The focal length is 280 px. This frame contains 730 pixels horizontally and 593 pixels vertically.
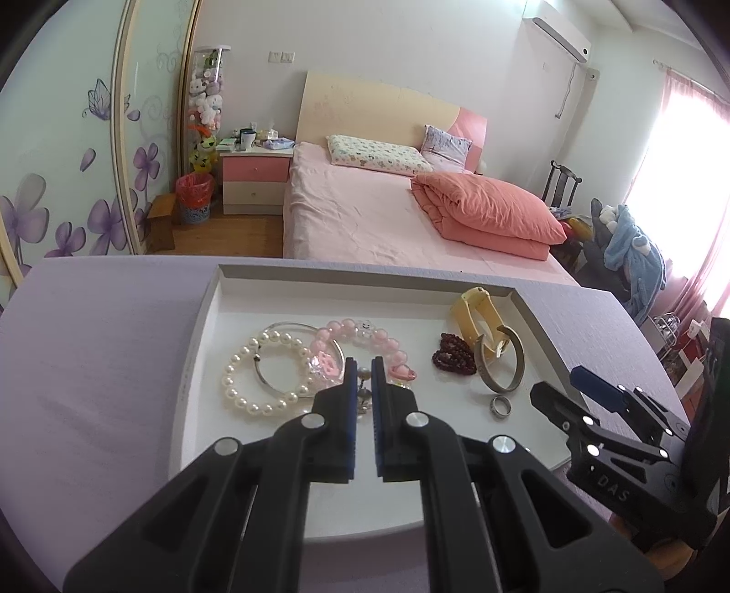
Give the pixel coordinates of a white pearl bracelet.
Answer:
[263, 370]

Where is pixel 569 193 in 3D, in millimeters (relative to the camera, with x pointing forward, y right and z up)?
(2063, 2012, 1026)

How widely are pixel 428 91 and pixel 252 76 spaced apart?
4.215 ft

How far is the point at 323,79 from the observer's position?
4.739 ft

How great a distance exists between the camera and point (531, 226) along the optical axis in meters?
1.081

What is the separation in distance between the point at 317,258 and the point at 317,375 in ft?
2.169

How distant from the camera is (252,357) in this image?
198mm

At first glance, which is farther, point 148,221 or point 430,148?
point 430,148

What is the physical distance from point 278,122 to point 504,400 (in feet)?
6.779

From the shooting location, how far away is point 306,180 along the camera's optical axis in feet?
4.123

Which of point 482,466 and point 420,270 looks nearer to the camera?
point 482,466

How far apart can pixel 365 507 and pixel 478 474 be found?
11.4 cm

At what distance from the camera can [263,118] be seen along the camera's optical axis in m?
1.574

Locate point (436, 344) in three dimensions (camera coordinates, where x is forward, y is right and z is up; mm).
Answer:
(254, 68, -44)

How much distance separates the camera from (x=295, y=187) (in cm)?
124.3

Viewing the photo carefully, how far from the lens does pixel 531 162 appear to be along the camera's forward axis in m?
2.235

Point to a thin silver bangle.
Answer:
(291,360)

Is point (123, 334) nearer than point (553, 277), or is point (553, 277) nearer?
point (123, 334)

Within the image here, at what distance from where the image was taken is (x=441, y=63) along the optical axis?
4.938ft
